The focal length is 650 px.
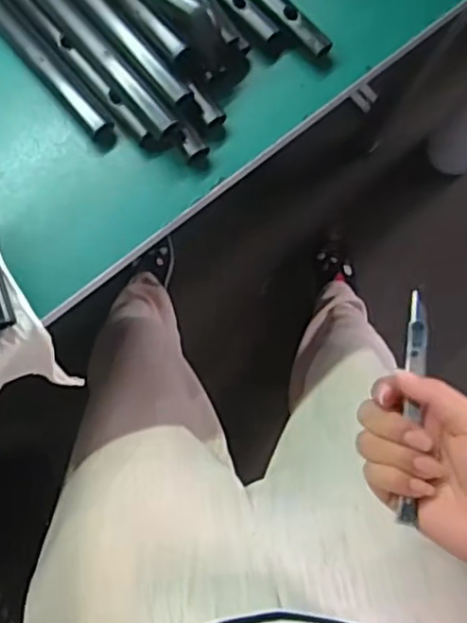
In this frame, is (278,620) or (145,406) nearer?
(278,620)

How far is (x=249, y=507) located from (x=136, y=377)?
187mm

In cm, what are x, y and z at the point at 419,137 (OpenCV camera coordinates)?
(36.9, -35.6, 130.2)

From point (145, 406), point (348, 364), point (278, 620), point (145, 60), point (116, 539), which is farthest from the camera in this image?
point (348, 364)

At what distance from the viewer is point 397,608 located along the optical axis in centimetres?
49.3

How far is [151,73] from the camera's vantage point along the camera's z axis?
1.566 feet

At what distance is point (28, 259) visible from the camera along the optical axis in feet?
1.633

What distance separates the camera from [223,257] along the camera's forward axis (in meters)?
1.258

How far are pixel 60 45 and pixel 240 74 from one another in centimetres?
14.8

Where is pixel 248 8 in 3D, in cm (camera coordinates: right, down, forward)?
(1.1, -25.1, 51.2)

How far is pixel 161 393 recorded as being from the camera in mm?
703

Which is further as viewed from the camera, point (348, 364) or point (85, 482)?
point (348, 364)

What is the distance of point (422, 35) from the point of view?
1.760 ft

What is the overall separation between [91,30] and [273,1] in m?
0.152

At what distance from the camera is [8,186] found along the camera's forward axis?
19.70 inches

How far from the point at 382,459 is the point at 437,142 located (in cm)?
101.5

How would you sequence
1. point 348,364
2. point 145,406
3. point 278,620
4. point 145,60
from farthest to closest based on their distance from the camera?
point 348,364 > point 145,406 > point 145,60 > point 278,620

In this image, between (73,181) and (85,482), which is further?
(85,482)

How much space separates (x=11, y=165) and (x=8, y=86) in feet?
0.240

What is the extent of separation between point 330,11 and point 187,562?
0.455 m

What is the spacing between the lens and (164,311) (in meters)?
1.118

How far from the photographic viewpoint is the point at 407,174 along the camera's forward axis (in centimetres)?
137.9

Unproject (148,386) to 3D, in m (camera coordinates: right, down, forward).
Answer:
(-0.091, 0.074, 0.698)
